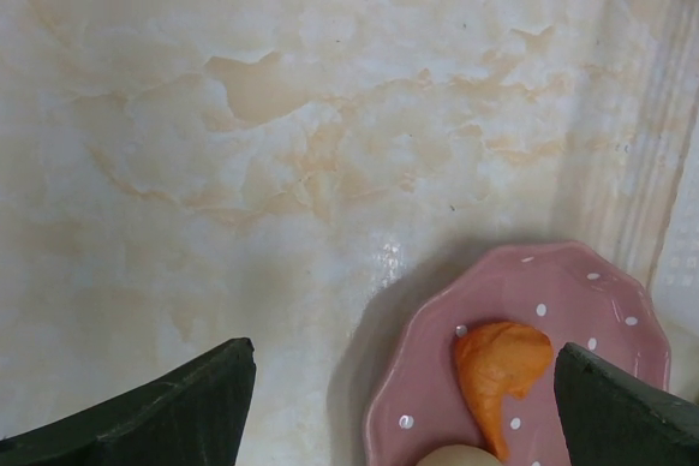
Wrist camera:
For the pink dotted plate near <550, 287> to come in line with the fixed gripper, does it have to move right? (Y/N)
N
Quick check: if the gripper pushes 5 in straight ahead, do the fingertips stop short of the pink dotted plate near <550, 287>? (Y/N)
N
